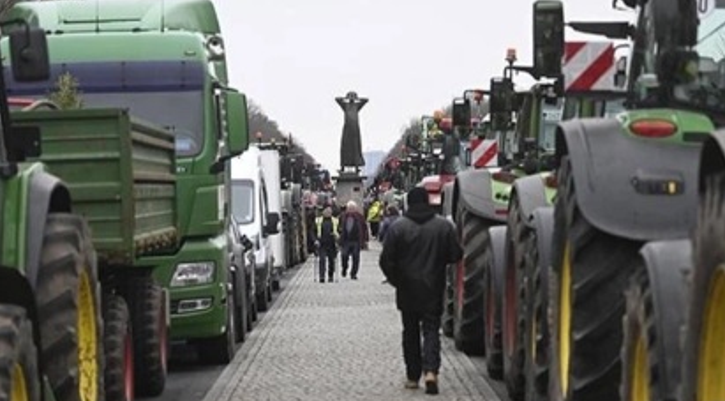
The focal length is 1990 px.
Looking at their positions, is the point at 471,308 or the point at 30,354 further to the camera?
the point at 471,308

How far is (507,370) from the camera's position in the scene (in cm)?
1566

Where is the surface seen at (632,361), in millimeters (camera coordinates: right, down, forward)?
(1126, 670, 8304)

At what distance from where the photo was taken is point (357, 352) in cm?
2159

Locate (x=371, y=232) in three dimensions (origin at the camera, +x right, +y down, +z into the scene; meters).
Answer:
(0.33, 1.18, 73.63)

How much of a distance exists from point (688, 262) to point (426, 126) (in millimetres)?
35902

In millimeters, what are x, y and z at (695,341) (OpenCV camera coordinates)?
(925, 392, 5527)

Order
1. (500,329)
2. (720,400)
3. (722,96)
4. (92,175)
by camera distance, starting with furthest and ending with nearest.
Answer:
1. (500,329)
2. (92,175)
3. (722,96)
4. (720,400)

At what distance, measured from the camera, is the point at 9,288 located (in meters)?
8.94

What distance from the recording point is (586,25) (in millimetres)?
8970

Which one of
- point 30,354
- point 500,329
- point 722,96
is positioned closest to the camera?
point 722,96

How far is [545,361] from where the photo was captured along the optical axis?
38.8 ft

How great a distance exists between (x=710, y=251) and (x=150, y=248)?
1050cm

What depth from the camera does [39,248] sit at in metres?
10.2

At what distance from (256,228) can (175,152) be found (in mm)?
11883

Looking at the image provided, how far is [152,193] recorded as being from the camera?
1555 centimetres

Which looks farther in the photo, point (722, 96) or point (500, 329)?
point (500, 329)

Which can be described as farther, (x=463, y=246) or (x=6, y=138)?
(x=463, y=246)

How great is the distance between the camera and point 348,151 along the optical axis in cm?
5512

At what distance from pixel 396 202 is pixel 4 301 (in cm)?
3857

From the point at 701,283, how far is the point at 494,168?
15.5 meters

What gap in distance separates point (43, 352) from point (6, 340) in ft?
5.23

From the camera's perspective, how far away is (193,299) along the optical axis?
19.0 meters
